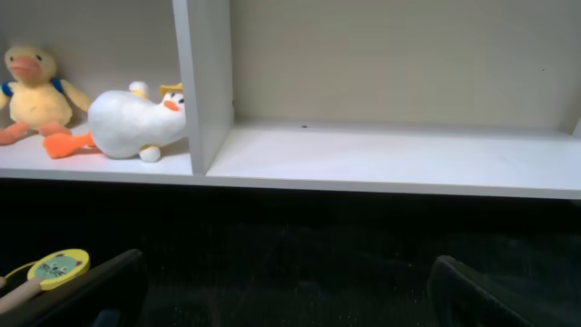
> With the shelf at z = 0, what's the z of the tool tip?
About 8.3 centimeters.
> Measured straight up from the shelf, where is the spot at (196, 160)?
About 1.6 centimeters.
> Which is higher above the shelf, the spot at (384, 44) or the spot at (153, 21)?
The spot at (153, 21).
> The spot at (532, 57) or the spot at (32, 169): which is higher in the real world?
The spot at (532, 57).
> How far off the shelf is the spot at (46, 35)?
About 11.9 centimeters.
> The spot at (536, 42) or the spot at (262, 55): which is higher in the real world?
The spot at (536, 42).
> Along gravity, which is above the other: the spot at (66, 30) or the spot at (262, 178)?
The spot at (66, 30).
